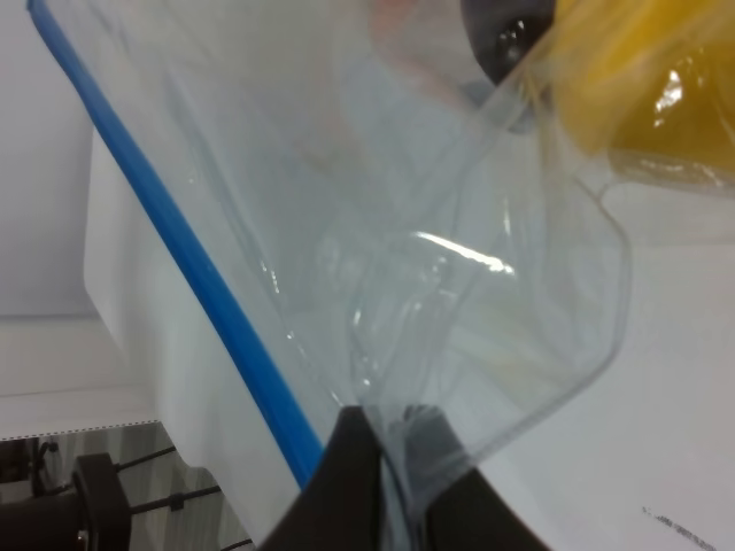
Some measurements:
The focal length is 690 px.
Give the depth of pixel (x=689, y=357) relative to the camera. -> About 188 mm.
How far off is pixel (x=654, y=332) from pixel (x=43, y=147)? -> About 803 mm.
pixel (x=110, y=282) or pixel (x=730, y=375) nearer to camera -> Pixel (x=730, y=375).
